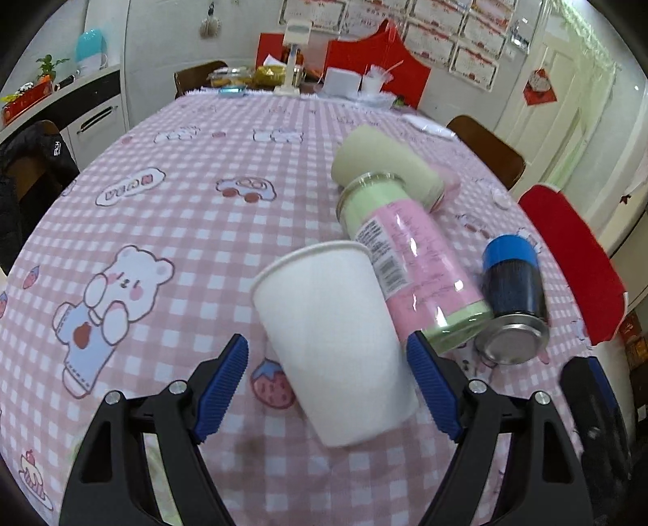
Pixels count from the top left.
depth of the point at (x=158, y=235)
18.1 cm

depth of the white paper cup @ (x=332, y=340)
10.0 cm

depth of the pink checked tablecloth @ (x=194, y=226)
19.6 cm

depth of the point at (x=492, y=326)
14.5 cm

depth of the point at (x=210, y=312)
15.3 cm

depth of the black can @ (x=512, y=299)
14.3 cm

